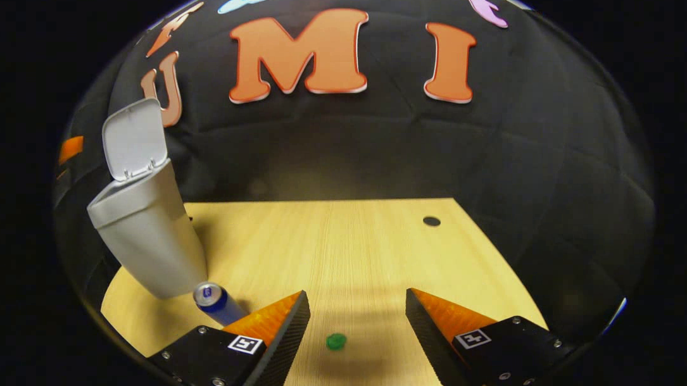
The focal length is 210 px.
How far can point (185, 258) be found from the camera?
279 millimetres

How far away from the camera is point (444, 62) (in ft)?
1.276

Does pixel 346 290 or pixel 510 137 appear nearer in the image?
pixel 346 290

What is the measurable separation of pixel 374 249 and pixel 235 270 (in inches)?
12.46

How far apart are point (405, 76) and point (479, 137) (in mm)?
309

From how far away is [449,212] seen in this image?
0.584 metres

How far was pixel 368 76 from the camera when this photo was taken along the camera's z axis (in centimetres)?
42.2

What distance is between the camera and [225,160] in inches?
20.86

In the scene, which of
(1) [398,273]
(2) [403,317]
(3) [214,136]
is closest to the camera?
(2) [403,317]

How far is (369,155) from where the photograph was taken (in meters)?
0.546

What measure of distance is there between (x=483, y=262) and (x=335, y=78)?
0.609m

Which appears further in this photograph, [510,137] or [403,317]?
[510,137]

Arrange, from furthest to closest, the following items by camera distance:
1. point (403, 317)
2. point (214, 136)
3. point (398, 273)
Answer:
point (214, 136) > point (398, 273) > point (403, 317)

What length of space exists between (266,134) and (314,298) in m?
0.456

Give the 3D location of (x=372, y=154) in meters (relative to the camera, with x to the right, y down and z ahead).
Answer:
(0.079, -0.119, 0.544)

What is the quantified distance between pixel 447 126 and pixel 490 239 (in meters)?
0.565

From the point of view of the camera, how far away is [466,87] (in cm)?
42.3

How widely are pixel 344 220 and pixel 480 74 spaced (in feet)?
2.128

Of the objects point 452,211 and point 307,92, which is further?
point 452,211

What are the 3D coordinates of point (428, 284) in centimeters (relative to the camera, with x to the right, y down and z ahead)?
(16.6, 20.1, 33.5)

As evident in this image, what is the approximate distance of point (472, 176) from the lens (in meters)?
0.582

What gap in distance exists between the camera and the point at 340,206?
618 mm

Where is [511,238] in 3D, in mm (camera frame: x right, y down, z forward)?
(732, 211, 644)
